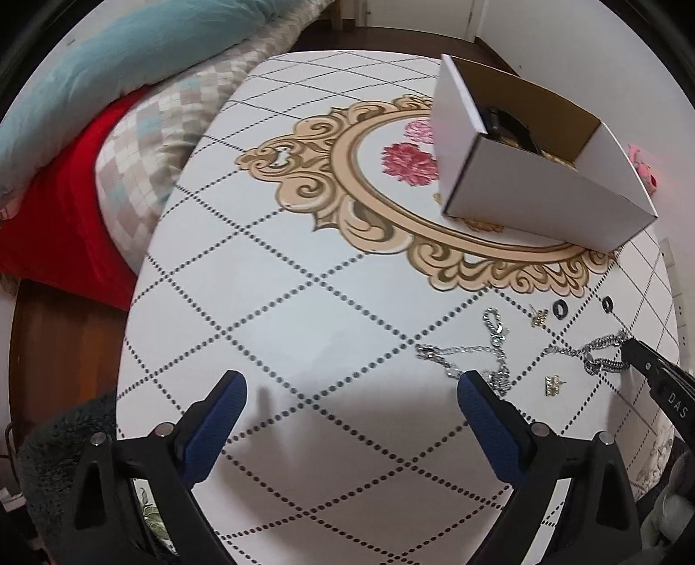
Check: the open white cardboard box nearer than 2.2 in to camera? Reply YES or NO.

NO

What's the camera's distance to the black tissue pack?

can't see any black tissue pack

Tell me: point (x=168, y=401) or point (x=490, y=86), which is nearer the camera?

point (x=168, y=401)

